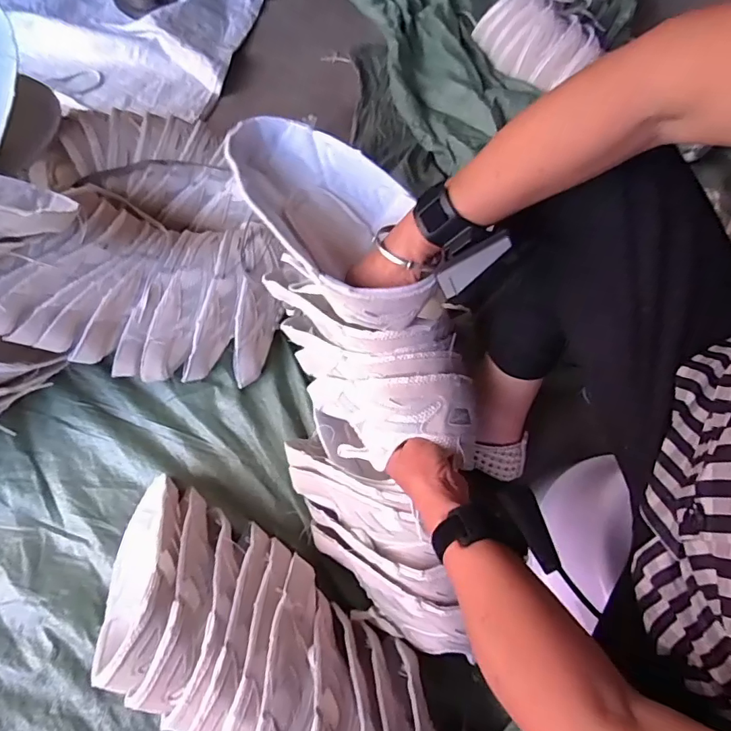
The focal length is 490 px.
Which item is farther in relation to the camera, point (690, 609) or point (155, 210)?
point (155, 210)

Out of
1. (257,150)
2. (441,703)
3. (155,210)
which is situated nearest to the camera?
(257,150)

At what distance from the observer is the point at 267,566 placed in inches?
21.92

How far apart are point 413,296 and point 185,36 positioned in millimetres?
917

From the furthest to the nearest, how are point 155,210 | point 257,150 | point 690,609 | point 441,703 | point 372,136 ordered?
point 372,136 → point 155,210 → point 441,703 → point 257,150 → point 690,609

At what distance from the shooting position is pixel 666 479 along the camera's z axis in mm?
351

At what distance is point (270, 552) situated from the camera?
0.574 meters

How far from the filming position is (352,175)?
19.75 inches

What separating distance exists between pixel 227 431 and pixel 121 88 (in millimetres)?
761

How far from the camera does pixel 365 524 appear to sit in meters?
0.567

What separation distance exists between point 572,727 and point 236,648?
341mm

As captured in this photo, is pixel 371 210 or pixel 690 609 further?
pixel 371 210

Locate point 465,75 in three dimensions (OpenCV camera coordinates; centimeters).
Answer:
(19.5, -56.3, 95.8)

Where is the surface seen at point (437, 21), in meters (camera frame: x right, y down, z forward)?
(0.155, -0.732, 1.050)

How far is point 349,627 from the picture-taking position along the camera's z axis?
585 millimetres

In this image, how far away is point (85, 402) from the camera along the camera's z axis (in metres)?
0.712

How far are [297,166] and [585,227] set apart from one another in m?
0.279

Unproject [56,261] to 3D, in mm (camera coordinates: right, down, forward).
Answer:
(-371, -125, 592)

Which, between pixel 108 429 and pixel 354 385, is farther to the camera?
pixel 108 429

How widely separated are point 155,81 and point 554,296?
94.3 centimetres

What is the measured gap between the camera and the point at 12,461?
67.2 cm

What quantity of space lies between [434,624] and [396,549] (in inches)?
3.39

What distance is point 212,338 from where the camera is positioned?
27.17 inches
